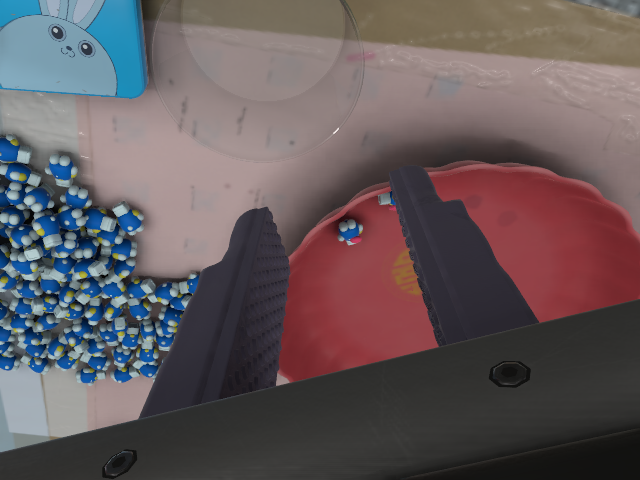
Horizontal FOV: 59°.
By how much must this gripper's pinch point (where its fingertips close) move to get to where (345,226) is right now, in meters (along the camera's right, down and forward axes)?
(0.009, -0.002, 0.151)

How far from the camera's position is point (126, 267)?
0.356 metres

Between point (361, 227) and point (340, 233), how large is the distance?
0.013 metres

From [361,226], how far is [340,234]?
1.4 cm

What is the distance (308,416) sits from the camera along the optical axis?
0.070m

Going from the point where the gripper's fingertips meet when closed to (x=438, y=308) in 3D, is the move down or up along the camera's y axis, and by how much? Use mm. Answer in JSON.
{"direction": "down", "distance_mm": 19}

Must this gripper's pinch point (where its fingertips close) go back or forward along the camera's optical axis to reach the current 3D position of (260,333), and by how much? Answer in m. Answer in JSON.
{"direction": "back", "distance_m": 0.051}

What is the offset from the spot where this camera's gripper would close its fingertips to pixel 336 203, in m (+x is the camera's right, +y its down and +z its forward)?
(0.004, -0.016, 0.160)

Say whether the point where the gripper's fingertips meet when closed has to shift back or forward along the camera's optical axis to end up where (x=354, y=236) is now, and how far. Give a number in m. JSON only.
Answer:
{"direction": "forward", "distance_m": 0.156}

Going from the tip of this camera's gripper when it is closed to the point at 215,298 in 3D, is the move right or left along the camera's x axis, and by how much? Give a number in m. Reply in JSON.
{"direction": "left", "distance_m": 0.030}

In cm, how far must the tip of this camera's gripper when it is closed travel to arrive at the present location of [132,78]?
14.8

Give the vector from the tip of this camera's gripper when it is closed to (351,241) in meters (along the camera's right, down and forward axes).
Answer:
(0.013, 0.007, 0.157)

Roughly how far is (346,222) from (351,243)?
0.017 meters

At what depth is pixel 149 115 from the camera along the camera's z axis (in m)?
0.305

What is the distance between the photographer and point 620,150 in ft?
1.082

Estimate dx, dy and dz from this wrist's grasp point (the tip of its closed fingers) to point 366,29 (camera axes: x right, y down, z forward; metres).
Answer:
(0.017, -0.099, 0.095)

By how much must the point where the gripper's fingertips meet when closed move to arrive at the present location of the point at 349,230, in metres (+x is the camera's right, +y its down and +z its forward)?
(0.012, 0.000, 0.153)

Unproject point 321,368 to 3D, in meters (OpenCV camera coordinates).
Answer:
(0.001, 0.096, 0.418)

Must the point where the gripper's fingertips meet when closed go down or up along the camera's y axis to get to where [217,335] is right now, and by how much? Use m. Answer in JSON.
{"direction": "down", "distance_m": 0.026}

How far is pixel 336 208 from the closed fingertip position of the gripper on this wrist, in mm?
163
